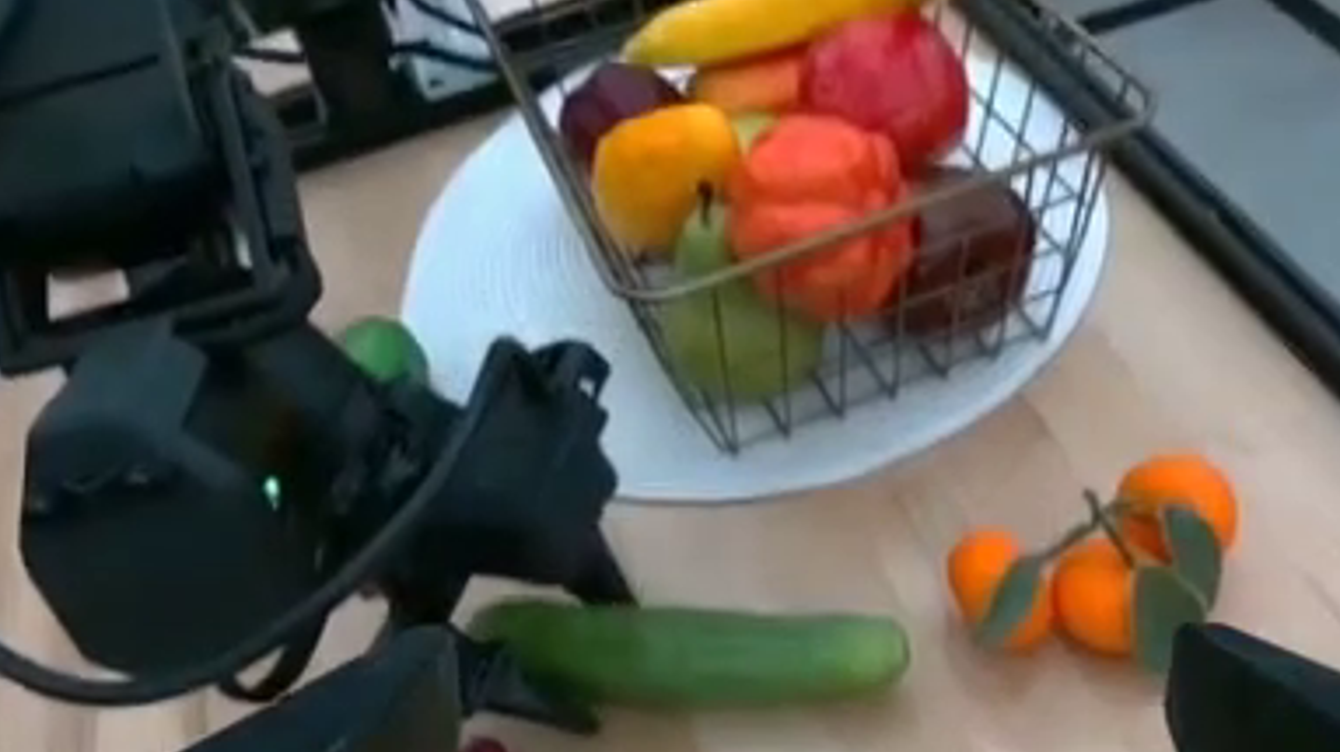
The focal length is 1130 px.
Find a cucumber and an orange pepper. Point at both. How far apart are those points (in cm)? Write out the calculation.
Cucumber: at (607, 655), depth: about 41.4 cm
Orange pepper: at (816, 183), depth: about 41.6 cm
Offset in the image plane: about 19.0 cm
Depth offset = 41.6 - 41.4 = 0.2 cm
Distance = sqrt(offset in the image plane^2 + depth offset^2) = sqrt(19.0^2 + 0.2^2) = 19.0 cm
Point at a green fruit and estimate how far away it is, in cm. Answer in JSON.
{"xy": [739, 344], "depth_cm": 47.8}
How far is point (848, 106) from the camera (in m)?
0.504
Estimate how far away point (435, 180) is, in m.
0.670
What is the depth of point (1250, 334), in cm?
49.7
